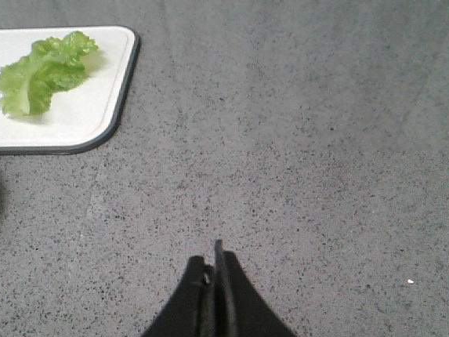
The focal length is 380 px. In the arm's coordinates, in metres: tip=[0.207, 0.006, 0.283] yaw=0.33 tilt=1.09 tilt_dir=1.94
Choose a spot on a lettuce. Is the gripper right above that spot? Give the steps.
Lettuce: pixel (52, 68)
Where the gripper would land: below the image
Offset right in the image ≈ -0.195 m
Offset up in the image ≈ 0.351 m
Image right, in the arm's axes = (cos(yaw), sin(yaw)) = (cos(0.33), sin(0.33)) = (0.946, 0.324)
Image up, in the arm's axes = (-sin(yaw), cos(yaw)) = (-0.324, 0.946)
Move = offset right * image right + offset up * image up = -0.195 * (0.946, 0.324) + 0.351 * (-0.324, 0.946) = (-0.298, 0.269) m
Goal = tip + move = (0.207, 0.006) + (-0.298, 0.269) = (-0.091, 0.275) m
Length of the move = sqrt((-0.298)^2 + 0.269^2) = 0.401 m
Lined up (within 0.02 m)? 0.401 >= 0.02, so no
